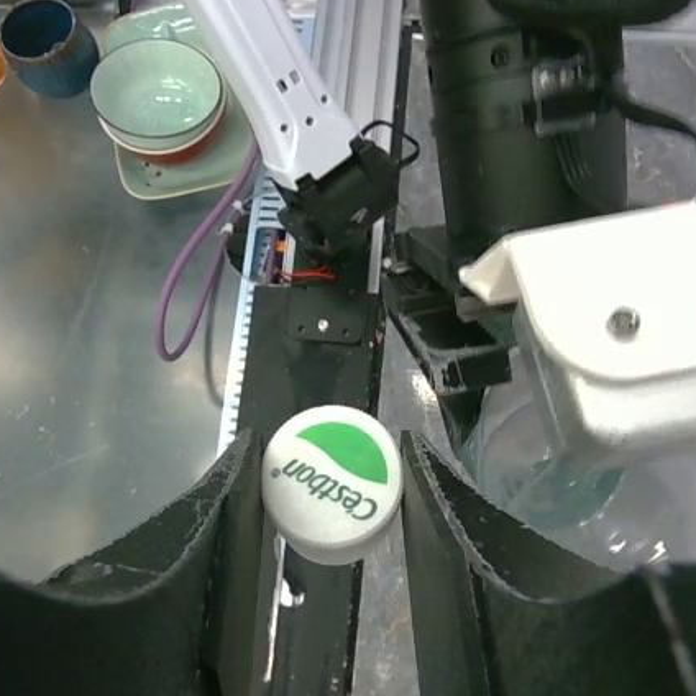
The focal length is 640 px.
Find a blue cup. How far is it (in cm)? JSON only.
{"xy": [48, 50], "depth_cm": 64.6}
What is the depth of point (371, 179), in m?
0.468
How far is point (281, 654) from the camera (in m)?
0.516
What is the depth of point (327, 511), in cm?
13.0
